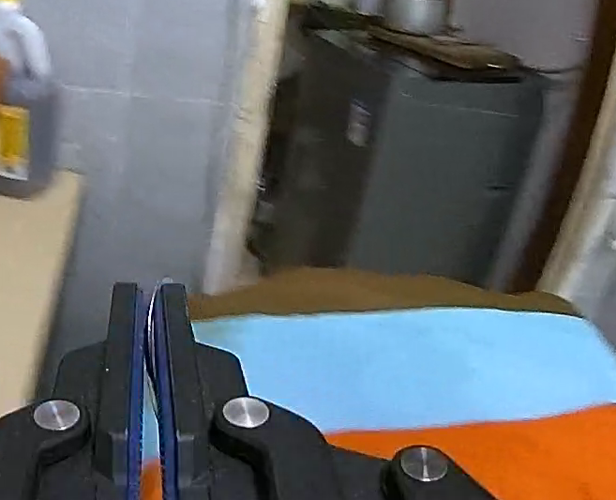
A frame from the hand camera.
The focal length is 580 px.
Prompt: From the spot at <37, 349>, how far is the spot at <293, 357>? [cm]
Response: 22.1

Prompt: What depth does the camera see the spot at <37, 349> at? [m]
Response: 0.446

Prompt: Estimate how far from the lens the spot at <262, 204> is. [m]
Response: 1.908

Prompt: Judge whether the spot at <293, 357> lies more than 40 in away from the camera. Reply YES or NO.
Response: NO.

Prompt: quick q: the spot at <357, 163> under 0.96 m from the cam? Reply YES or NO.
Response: NO.

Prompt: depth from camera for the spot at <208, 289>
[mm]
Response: 901

